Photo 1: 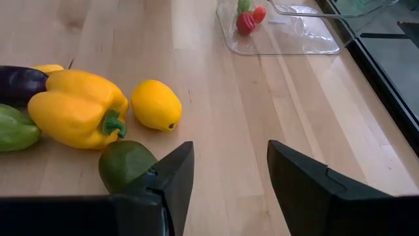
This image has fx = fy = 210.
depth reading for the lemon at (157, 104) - 23.3 cm.
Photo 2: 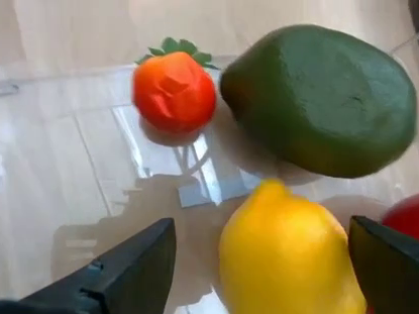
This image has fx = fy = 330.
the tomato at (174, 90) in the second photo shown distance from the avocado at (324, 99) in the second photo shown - 5.2 cm.
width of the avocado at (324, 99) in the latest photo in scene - 7.0 cm.
